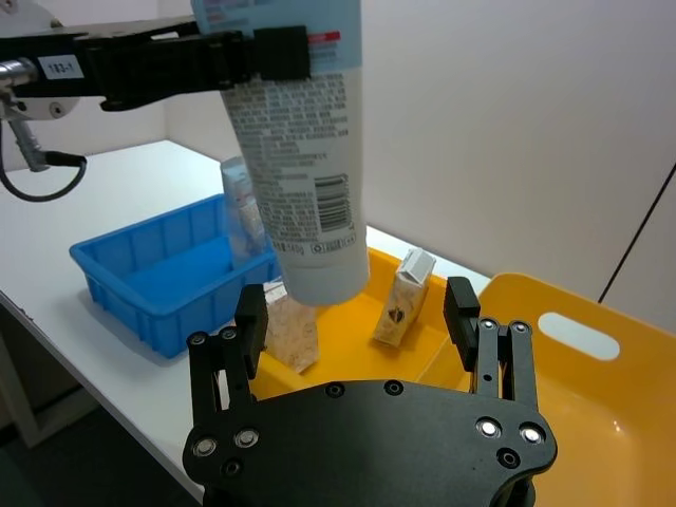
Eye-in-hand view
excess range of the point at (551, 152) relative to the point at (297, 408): 380 millimetres
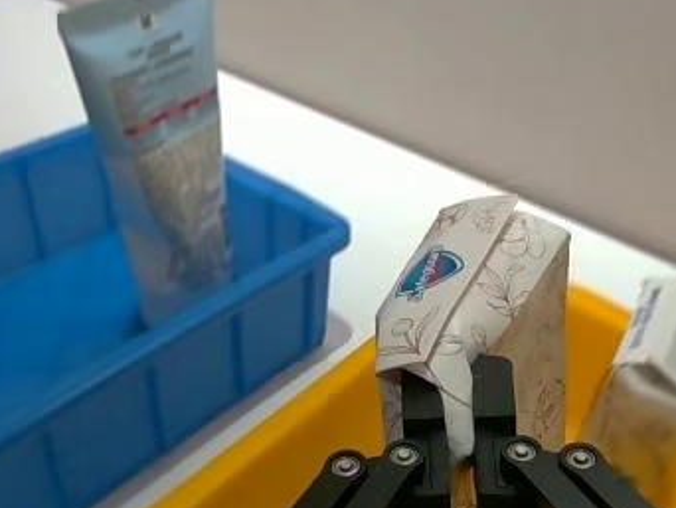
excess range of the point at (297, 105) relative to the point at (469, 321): 447 millimetres
